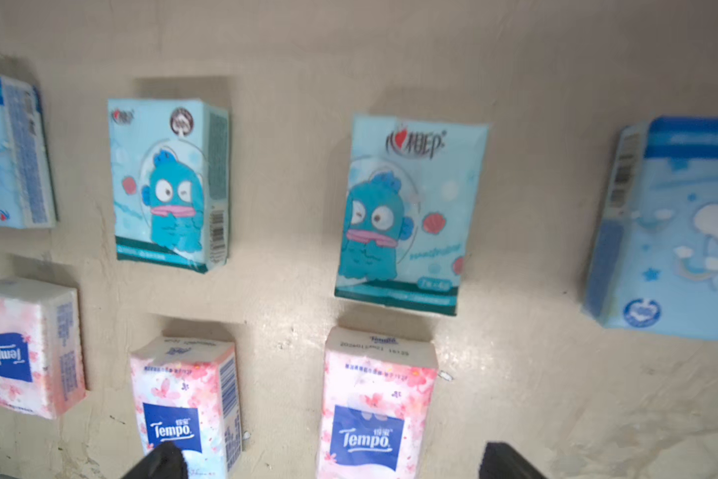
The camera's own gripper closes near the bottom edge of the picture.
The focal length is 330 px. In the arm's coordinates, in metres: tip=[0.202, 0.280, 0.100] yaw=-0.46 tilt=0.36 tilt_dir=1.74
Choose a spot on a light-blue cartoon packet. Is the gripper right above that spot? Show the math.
Light-blue cartoon packet: pixel (415, 162)
Spot straight below the gripper: (363, 365)
Gap right in the picture ≈ 0.019 m
Gap up in the picture ≈ 0.083 m
Picture right, in the arm's axes = (cos(yaw), sin(yaw)) = (cos(-0.46), sin(-0.46)) = (0.896, -0.444)
Picture up, in the arm's axes = (-sin(yaw), cos(yaw)) = (0.444, 0.896)
Move = gap right * picture right + gap up * picture up = 0.019 * (0.896, -0.444) + 0.083 * (0.444, 0.896) = (0.054, 0.066) m
Goal = tip + move = (0.202, 0.280) + (0.054, 0.066) = (0.256, 0.346) m
Distance to move = sqrt(0.054^2 + 0.066^2) = 0.085 m
Lined up (within 0.02 m)? 0.085 >= 0.02, so no
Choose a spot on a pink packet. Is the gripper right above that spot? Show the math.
Pink packet: pixel (379, 371)
Spot straight below the gripper: (363, 365)
Gap right in the picture ≈ 0.008 m
Gap up in the picture ≈ -0.002 m
Picture right, in the arm's axes = (cos(yaw), sin(yaw)) = (cos(-0.46), sin(-0.46)) = (0.896, -0.444)
Picture up, in the arm's axes = (-sin(yaw), cos(yaw)) = (0.444, 0.896)
Move = gap right * picture right + gap up * picture up = 0.008 * (0.896, -0.444) + (-0.002) * (0.444, 0.896) = (0.006, -0.005) m
Goal = tip + move = (0.202, 0.280) + (0.006, -0.005) = (0.208, 0.275) m
Distance to move = sqrt(0.006^2 + (-0.005)^2) = 0.008 m
Lined up (within 0.02 m)? 0.008 < 0.02, so yes
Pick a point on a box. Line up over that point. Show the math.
Box: pixel (703, 234)
Spot straight below the gripper: (363, 365)
Gap right in the picture ≈ 0.118 m
Gap up in the picture ≈ 0.059 m
Picture right, in the arm's axes = (cos(yaw), sin(yaw)) = (cos(-0.46), sin(-0.46)) = (0.896, -0.444)
Picture up, in the arm's axes = (-sin(yaw), cos(yaw)) = (0.444, 0.896)
Move = gap right * picture right + gap up * picture up = 0.118 * (0.896, -0.444) + 0.059 * (0.444, 0.896) = (0.132, 0.000) m
Goal = tip + move = (0.202, 0.280) + (0.132, 0.000) = (0.334, 0.280) m
Distance to move = sqrt(0.132^2 + 0.000^2) = 0.132 m
Lined up to begin with (within 0.02 m)? 0.132 >= 0.02, so no
